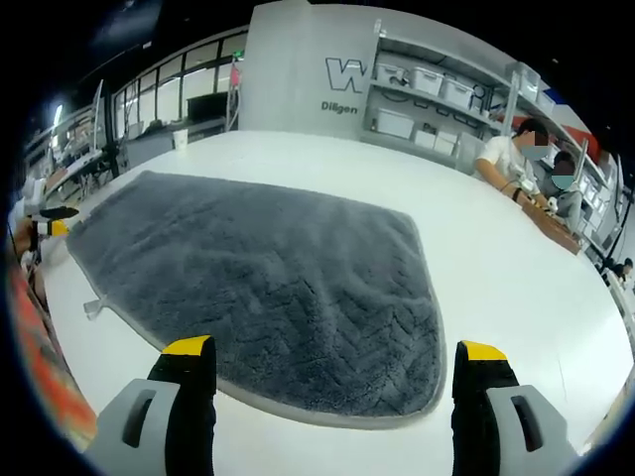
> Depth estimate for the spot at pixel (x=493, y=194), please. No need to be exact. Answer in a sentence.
The spot at pixel (x=493, y=194) has a depth from the camera of 73 cm.
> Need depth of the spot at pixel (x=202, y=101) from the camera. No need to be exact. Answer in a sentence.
Measured from the camera, the spot at pixel (x=202, y=101) is 241 cm away.
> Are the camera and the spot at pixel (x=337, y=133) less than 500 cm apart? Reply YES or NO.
YES
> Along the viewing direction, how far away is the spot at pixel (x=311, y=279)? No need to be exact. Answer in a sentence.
Measured from the camera, the spot at pixel (x=311, y=279) is 21 cm away.
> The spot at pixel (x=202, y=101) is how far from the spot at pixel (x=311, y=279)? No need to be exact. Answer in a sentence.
The actual distance between the spot at pixel (x=311, y=279) and the spot at pixel (x=202, y=101) is close to 391 cm.
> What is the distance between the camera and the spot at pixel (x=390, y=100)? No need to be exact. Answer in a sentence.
Looking through the camera, the spot at pixel (x=390, y=100) is about 202 cm away.
